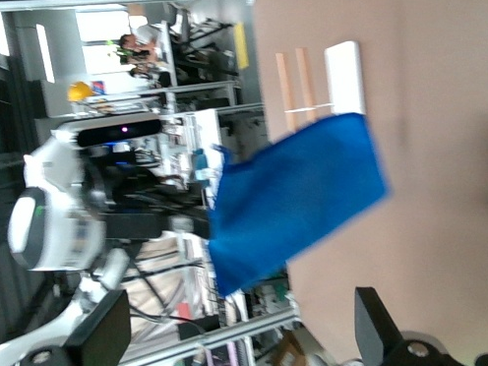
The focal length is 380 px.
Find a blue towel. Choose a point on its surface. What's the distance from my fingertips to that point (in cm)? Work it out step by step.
Where the fingertips would meet: at (242, 294), depth ~ 16.4 cm
Blue towel: at (282, 199), depth ~ 35.4 cm
Ahead = object depth - fingertip depth = 35.4 - 16.4 = 19.0 cm
Right of the fingertips ~ 2.5 cm
Down from the fingertips ~ -2.0 cm
Total distance = sqrt(ahead**2 + right**2 + down**2) = sqrt(19.0**2 + 2.5**2 + (-2.0)**2) = 19.3 cm
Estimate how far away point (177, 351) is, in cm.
130.6
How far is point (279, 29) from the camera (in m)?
1.085
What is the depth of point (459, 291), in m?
0.591
